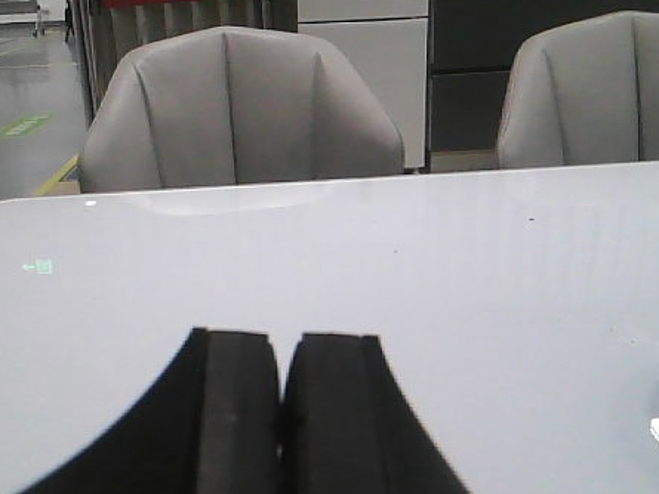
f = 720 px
Compute the depth difference, the point at x=519, y=289 minus the point at x=467, y=398. Give it in centimetres. Digits only. Answer: 14.8
Camera-to-point at x=524, y=283 range? Give it in centimetres. Digits only. Answer: 62.7
camera to the point at x=557, y=426 distance pls
Give it in centimetres. Digits only. Answer: 44.1
What is the distance between the camera and the point at x=37, y=407? Give it in centimetres. Digits only. Answer: 47.4
How much deeper does the point at x=132, y=133 sit in the image than the point at x=206, y=407? Give it in centimetres. Digits only. Answer: 100.0
